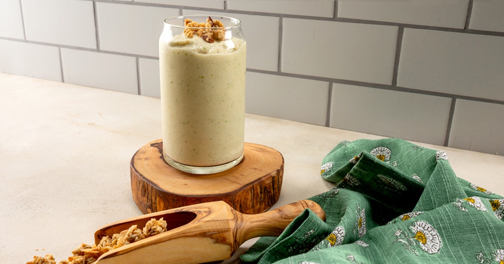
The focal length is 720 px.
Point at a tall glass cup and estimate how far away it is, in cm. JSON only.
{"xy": [203, 93], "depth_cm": 63.0}
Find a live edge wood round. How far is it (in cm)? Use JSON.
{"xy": [207, 188], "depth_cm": 63.7}
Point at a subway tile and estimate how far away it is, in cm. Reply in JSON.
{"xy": [390, 113], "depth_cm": 84.1}
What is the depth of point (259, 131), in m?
0.869
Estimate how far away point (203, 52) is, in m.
0.617
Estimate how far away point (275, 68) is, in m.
0.884
